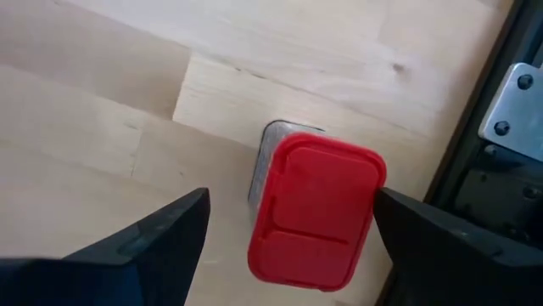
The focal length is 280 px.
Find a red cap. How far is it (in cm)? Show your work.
Pixel: (327, 173)
Endpoints: (295, 286), (336, 140)
Size in pixels = √((336 - 295)² + (286 - 140)²) = 152 px
Actual size ≈ 6.3 cm
Distance from the camera = focal length · actual size / size in pixels = 280 · 6.3 / 152 = 11.6 cm
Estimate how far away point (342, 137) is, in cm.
19.3
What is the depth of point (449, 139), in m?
0.197
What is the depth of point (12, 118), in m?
0.178
